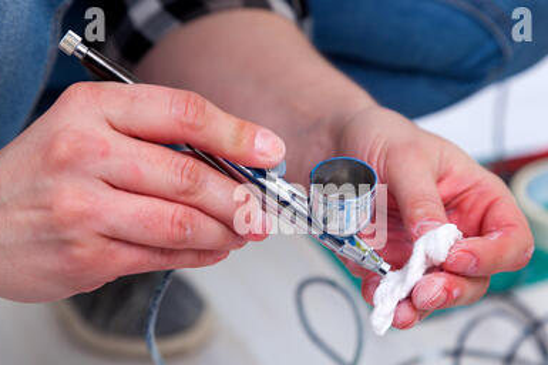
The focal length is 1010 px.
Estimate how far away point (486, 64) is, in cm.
56.3
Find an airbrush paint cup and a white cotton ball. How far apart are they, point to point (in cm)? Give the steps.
Airbrush paint cup: pixel (343, 196), depth ~ 37.0 cm
White cotton ball: pixel (410, 274), depth ~ 39.7 cm
Offset across the image ~ 4.0 cm
Depth offset = 39.7 - 37.0 = 2.7 cm
Distance = sqrt(offset across the image**2 + depth offset**2) = sqrt(4.0**2 + 2.7**2) = 4.8 cm
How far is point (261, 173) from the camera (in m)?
0.39
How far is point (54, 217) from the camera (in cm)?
37.3
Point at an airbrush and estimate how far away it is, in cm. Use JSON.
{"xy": [275, 190], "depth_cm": 38.6}
